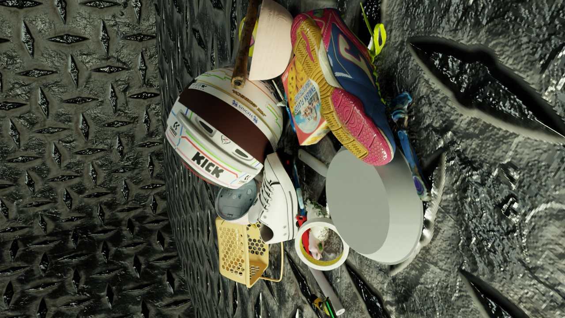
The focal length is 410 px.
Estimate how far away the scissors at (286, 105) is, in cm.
77.3
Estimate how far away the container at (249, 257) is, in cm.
103.6
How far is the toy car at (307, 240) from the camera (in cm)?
81.4
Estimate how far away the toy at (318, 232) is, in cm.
75.5
